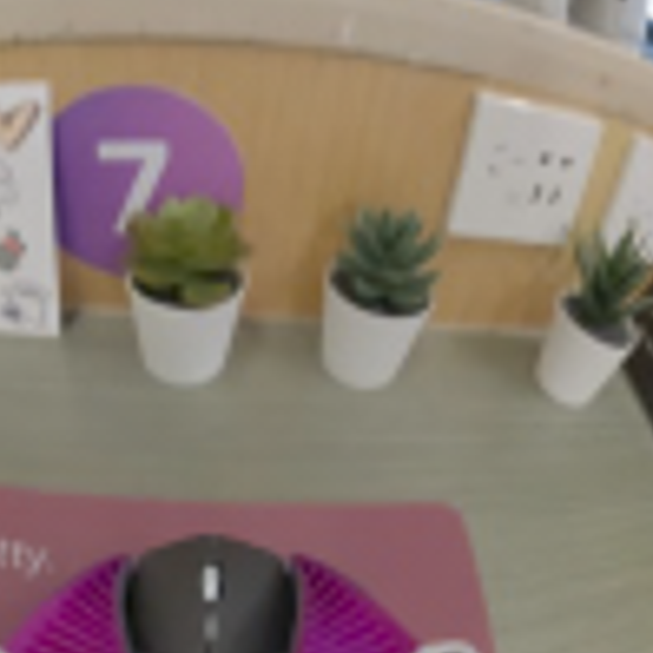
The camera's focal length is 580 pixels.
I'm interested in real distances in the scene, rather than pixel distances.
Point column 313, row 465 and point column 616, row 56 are 29 cm apart.
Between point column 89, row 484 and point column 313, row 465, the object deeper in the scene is point column 313, row 465.
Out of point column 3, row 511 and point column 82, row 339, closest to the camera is point column 3, row 511.
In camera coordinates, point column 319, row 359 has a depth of 35 cm.
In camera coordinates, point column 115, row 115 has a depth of 27 cm.
